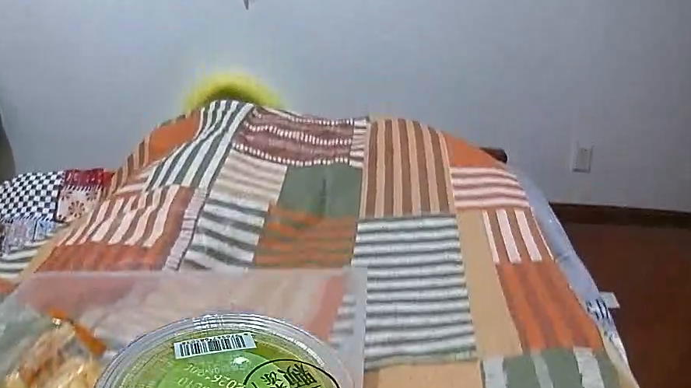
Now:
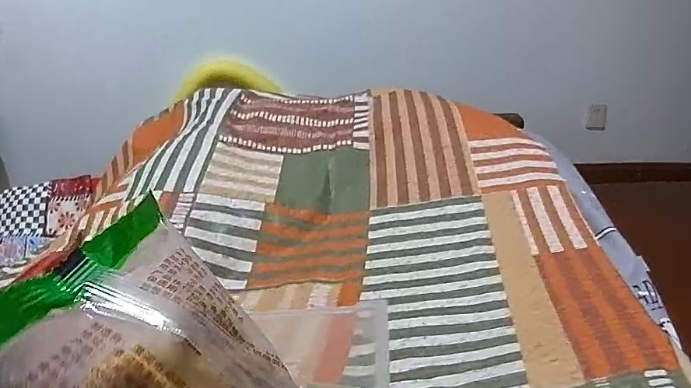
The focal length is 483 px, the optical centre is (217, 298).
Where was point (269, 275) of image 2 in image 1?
[268, 265]
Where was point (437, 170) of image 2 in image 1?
[420, 190]
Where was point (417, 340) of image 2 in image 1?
[390, 320]
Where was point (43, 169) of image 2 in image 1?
[51, 161]
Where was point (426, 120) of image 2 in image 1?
[415, 146]
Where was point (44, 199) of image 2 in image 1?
[57, 187]
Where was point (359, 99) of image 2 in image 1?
[358, 124]
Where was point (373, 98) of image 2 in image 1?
[371, 124]
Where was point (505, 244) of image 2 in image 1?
[472, 253]
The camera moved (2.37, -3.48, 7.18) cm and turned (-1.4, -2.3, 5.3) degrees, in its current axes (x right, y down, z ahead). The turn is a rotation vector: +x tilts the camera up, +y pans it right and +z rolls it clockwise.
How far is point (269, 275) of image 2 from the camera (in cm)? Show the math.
In image 1: (268, 265)
Lens distortion: small
With the camera's turn undone = (268, 265) rotated by (1.4, 2.3, -5.3) degrees = (284, 247)
Shift in y = 247 - 275 = -28 px
Pixels from centre = 247 - 298 = -51 px
Depth = (focal length * move down - pixels from centre * move ahead) / shift = (483 * (-3.48) - (-51) * 7.18) / (-28) = (-1680.84 - (-366.18)) / (-28) = -1314.66 / (-28) = 47.0 cm
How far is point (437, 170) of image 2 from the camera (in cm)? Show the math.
In image 1: (420, 190)
Lens distortion: too large to triangulate
Depth by eye ≈ 47.5 cm
